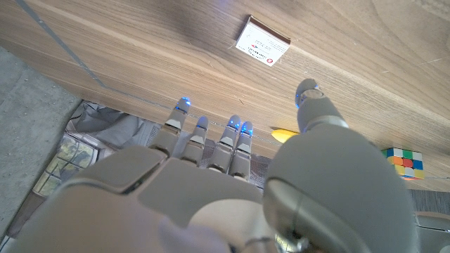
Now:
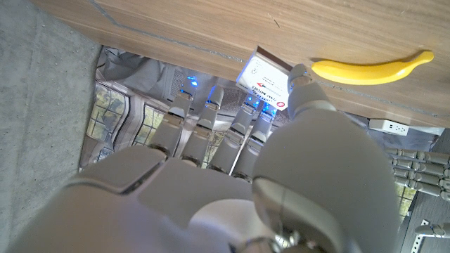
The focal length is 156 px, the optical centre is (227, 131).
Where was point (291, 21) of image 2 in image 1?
[251, 101]
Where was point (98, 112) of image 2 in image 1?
[56, 164]
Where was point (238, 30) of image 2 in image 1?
[212, 102]
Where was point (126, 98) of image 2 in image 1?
[96, 150]
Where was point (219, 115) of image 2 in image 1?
hidden
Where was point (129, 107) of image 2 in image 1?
[96, 160]
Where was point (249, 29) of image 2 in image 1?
[220, 103]
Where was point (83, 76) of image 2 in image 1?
[52, 126]
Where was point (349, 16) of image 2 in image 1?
[290, 103]
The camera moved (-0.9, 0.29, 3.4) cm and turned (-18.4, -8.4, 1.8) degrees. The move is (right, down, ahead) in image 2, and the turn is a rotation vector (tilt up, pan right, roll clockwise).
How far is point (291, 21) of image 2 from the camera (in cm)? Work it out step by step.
Match in image 1: (251, 101)
Lens distortion: small, but non-square pixels can throw off triangulation
Depth ~ 25.1 cm
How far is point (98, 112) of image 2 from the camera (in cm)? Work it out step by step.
Match in image 1: (56, 164)
Lens distortion: small
With the camera's turn undone = (56, 164) rotated by (18.4, 8.4, -1.8) degrees = (102, 117)
Shift in y = 117 - 112 = 5 px, too small to triangulate
Depth ~ 65.5 cm
